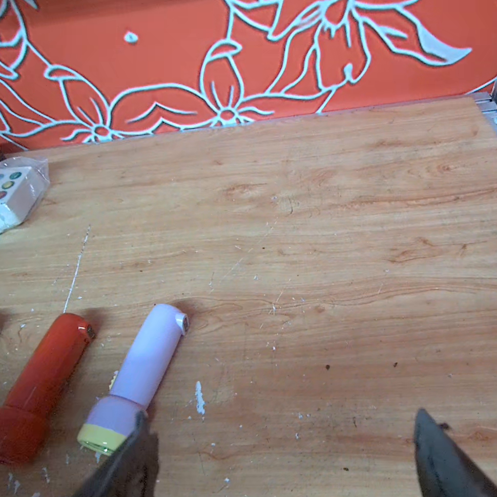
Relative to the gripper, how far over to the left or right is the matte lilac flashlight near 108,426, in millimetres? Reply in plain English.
Maybe 134 millimeters to the left.
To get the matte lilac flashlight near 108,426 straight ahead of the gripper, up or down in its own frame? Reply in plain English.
Shift down.
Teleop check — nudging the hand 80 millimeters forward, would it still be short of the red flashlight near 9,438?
yes
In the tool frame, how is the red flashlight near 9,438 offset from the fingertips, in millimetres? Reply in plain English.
It's 220 millimeters to the left, 162 millimeters down and 116 millimeters forward in the gripper's frame.
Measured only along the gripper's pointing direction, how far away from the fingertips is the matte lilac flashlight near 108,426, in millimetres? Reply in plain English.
Roughly 112 millimeters.
